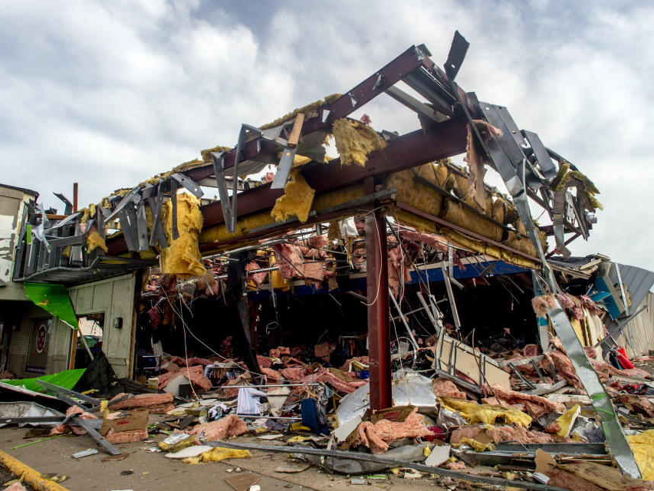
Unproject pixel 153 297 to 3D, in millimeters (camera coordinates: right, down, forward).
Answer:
(-6353, 1891, 14379)

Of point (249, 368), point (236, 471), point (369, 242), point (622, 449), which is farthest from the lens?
point (249, 368)

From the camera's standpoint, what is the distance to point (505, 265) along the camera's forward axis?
11411mm

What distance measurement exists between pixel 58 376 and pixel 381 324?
9.37 metres

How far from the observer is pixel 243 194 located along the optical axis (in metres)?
6.53

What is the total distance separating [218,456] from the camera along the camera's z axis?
482 cm

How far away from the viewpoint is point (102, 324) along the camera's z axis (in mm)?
11890

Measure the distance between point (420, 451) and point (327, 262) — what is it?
351 inches

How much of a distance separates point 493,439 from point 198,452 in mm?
3629

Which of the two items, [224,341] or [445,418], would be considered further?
[224,341]

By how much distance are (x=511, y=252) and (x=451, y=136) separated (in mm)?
5494

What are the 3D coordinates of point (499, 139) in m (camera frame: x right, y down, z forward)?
(1.62, -1.00, 3.78)

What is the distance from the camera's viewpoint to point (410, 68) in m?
3.51

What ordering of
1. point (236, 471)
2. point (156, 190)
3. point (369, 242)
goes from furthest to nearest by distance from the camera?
point (156, 190) → point (369, 242) → point (236, 471)

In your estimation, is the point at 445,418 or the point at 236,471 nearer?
the point at 236,471

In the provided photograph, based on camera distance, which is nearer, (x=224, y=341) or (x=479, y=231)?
(x=479, y=231)

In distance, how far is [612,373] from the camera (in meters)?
9.55

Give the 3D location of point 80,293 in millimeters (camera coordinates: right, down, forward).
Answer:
(-7477, 1447, 11826)

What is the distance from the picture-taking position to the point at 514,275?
12.5 meters

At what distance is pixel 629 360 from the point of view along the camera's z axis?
1276 centimetres

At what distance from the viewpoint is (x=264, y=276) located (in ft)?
45.9

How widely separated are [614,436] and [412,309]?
11645mm

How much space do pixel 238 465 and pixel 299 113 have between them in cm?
408
